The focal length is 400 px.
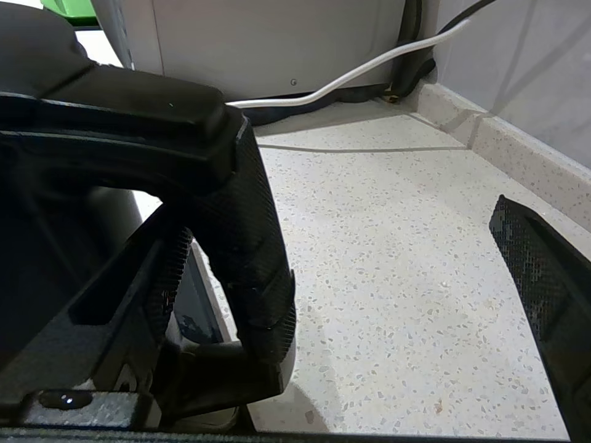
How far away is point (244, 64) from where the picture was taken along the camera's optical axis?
48.3 cm

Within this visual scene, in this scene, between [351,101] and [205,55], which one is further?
[351,101]

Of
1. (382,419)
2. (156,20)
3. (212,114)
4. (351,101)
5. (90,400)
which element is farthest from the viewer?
(351,101)

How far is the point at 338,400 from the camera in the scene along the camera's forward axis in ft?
0.777

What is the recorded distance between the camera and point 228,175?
0.103 m

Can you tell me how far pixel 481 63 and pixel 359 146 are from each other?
17.9 cm

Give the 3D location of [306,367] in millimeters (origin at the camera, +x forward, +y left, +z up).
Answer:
(255, -7, -95)

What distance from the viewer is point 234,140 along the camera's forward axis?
10.6cm

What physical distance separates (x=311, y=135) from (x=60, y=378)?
47.3cm

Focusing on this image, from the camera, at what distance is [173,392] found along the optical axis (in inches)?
6.96

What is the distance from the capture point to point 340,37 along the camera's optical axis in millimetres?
514

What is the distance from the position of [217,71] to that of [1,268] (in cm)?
40.4

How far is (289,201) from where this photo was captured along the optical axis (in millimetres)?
399

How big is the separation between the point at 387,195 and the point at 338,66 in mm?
229

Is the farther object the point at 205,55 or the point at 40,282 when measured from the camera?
the point at 205,55

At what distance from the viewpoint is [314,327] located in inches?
11.05

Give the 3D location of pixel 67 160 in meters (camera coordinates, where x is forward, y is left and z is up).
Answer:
(0.099, 0.056, 0.015)

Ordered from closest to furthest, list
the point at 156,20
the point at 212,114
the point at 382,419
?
the point at 212,114 → the point at 382,419 → the point at 156,20

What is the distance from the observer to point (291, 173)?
43.9 cm

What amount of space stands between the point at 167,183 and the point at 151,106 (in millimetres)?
19

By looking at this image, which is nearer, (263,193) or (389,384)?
(263,193)

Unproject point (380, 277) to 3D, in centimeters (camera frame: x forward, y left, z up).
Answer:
(31.8, -6.9, -4.6)
